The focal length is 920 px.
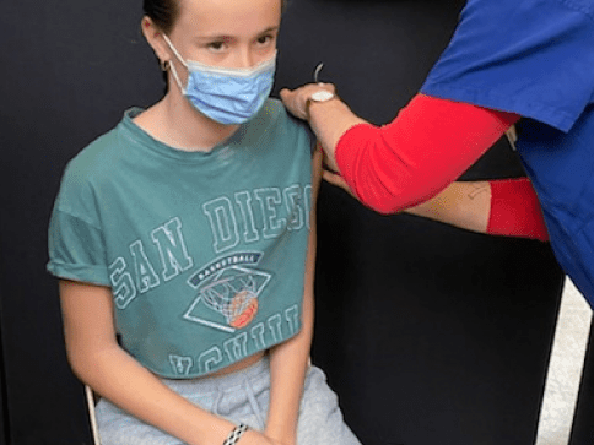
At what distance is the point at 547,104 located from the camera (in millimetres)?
1004

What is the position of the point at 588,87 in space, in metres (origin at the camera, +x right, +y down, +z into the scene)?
(0.32, -0.15, 0.99)

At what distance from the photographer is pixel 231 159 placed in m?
1.36

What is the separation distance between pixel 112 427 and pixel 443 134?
691 mm

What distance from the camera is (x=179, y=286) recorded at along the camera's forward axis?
134 centimetres

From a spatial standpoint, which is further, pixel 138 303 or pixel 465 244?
pixel 465 244

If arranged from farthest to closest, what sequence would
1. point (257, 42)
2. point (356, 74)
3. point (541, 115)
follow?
point (356, 74), point (257, 42), point (541, 115)

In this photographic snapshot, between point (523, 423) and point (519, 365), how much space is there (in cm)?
16

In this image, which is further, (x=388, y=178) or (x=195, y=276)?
(x=195, y=276)

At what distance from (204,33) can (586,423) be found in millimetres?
1332

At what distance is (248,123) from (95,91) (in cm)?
50

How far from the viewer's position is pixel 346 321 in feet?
6.42

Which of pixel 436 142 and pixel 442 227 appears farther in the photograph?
pixel 442 227

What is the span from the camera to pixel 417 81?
67.8 inches

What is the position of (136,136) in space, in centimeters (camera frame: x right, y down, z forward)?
(-23, -12, 130)

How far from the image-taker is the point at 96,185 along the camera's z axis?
50.1 inches

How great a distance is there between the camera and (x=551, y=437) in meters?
2.29

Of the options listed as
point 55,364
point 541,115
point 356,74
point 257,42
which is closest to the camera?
point 541,115

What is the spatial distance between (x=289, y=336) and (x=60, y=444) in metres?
0.95

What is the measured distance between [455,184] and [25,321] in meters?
1.05

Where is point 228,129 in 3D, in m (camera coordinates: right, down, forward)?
(-0.10, -0.14, 1.37)

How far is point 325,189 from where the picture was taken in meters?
1.84

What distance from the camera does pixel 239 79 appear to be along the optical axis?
1232 millimetres
